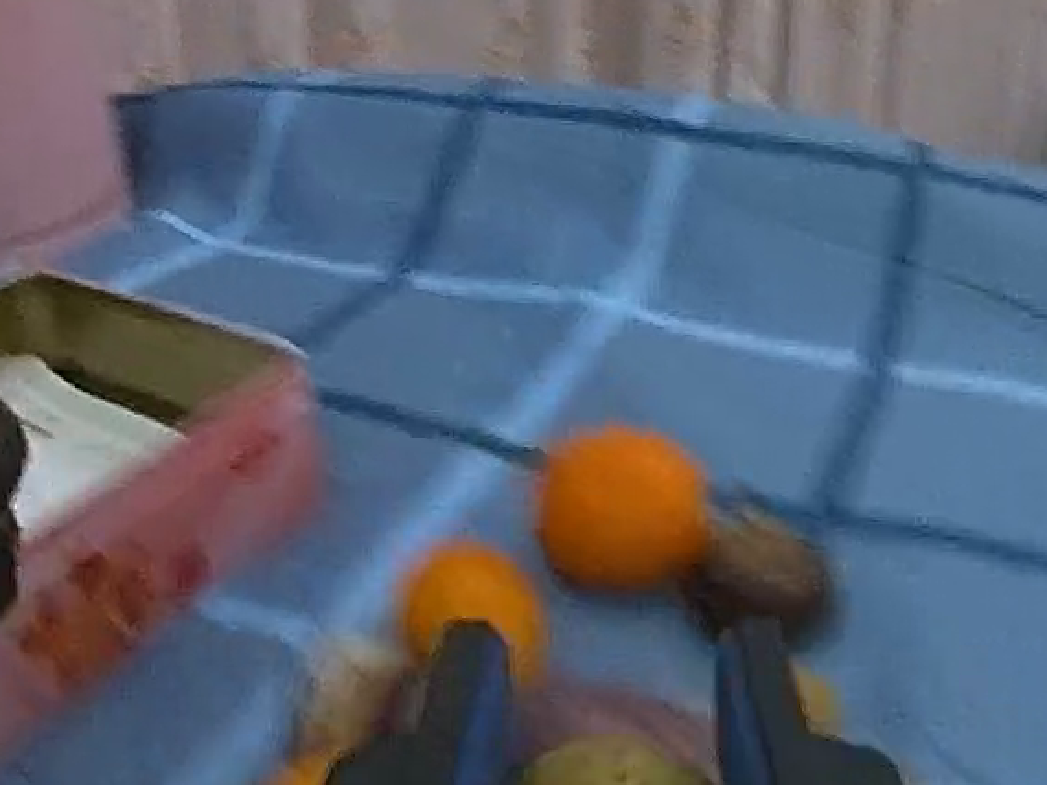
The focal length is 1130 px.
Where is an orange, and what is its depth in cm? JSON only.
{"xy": [619, 513], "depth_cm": 28.5}
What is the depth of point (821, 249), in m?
0.454
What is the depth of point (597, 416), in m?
0.378
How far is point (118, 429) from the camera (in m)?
0.363
